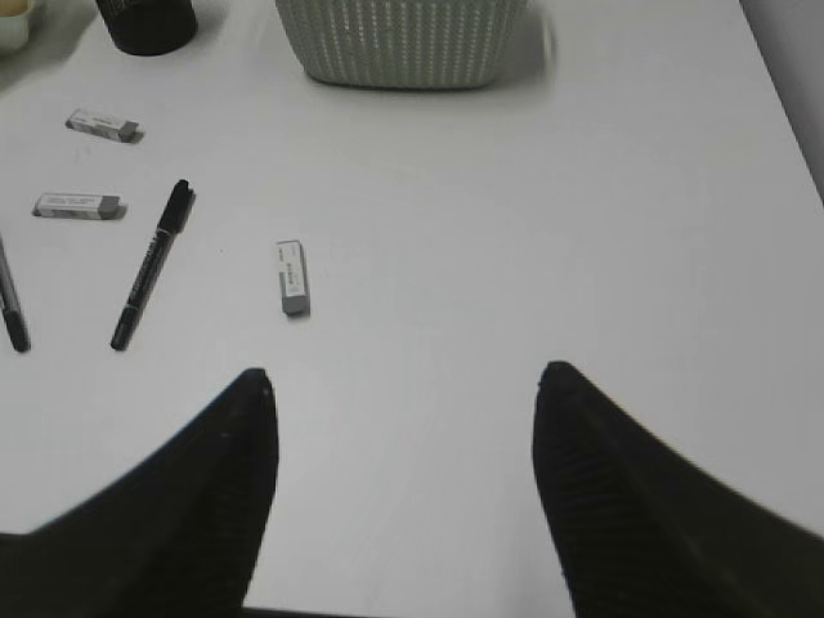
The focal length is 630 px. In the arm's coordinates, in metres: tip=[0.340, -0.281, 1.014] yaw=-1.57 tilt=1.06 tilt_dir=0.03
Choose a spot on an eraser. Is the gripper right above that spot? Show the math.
Eraser: at (290, 251)
Spot straight below the gripper: below the image
Offset right in the image ≈ -0.086 m
Offset up in the image ≈ 0.219 m
Image right, in the arm's axes = (cos(yaw), sin(yaw)) = (cos(-1.57), sin(-1.57)) = (0.001, -1.000)
Image up, in the arm's axes = (-sin(yaw), cos(yaw)) = (1.000, 0.001)
Move = offset right × image right + offset up × image up = -0.086 × (0.001, -1.000) + 0.219 × (1.000, 0.001) = (0.219, 0.086) m
Target = tip + move = (0.340, -0.281) + (0.219, 0.086) = (0.559, -0.195) m
Distance to move = √(0.219² + 0.086²) = 0.235 m
Lined up (within 0.02 m)? 0.235 ≥ 0.02, so no
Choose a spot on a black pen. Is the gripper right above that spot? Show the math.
Black pen: at (170, 225)
Spot straight below the gripper: below the image
Offset right in the image ≈ -0.171 m
Offset up in the image ≈ 0.246 m
Image right, in the arm's axes = (cos(yaw), sin(yaw)) = (cos(-1.57), sin(-1.57)) = (0.001, -1.000)
Image up, in the arm's axes = (-sin(yaw), cos(yaw)) = (1.000, 0.001)
Move = offset right × image right + offset up × image up = -0.171 × (0.001, -1.000) + 0.246 × (1.000, 0.001) = (0.246, 0.171) m
Target = tip + move = (0.340, -0.281) + (0.246, 0.171) = (0.586, -0.110) m
Distance to move = √(0.246² + 0.171²) = 0.300 m
Lined up (within 0.02 m)? 0.300 ≥ 0.02, so no
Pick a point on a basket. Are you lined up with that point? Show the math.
Basket: at (379, 44)
Spot straight below the gripper: below the image
Offset right in the image ≈ -0.024 m
Offset up in the image ≈ 0.389 m
Image right, in the arm's axes = (cos(yaw), sin(yaw)) = (cos(-1.57), sin(-1.57)) = (0.001, -1.000)
Image up, in the arm's axes = (-sin(yaw), cos(yaw)) = (1.000, 0.001)
Move = offset right × image right + offset up × image up = -0.024 × (0.001, -1.000) + 0.389 × (1.000, 0.001) = (0.389, 0.024) m
Target = tip + move = (0.340, -0.281) + (0.389, 0.024) = (0.729, -0.257) m
Distance to move = √(0.389² + 0.024²) = 0.390 m
Lined up (within 0.02 m)? 0.390 ≥ 0.02, so no
